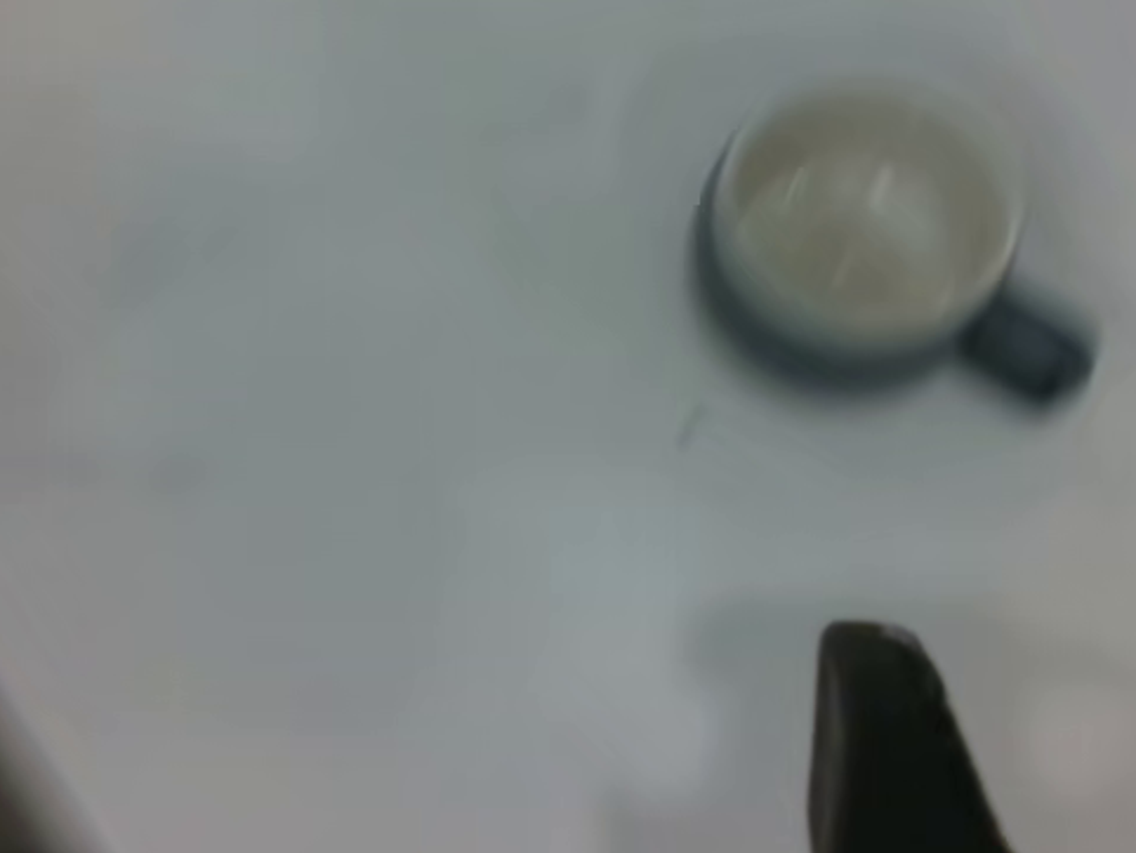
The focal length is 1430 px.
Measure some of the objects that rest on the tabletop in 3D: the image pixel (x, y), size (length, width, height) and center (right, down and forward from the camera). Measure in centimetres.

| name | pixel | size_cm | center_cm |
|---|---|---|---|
| gray ceramic mug | [854, 229] | [11.0, 7.2, 8.9] | [9.4, -4.8, 40.9] |

